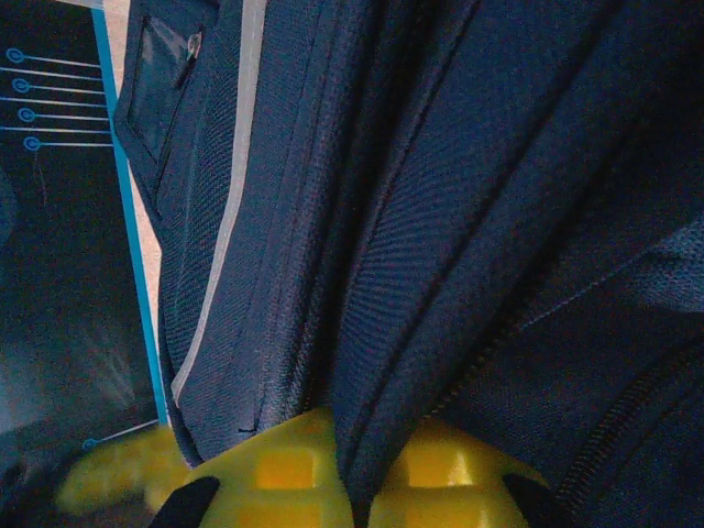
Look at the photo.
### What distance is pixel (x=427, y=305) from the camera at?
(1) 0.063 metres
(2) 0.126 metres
1

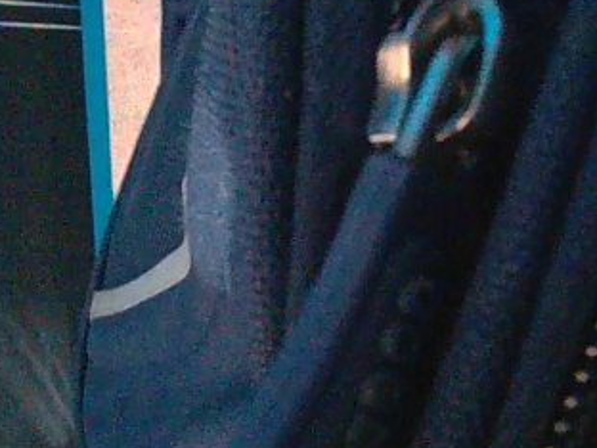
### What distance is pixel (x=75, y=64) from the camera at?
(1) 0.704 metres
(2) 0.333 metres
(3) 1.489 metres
1

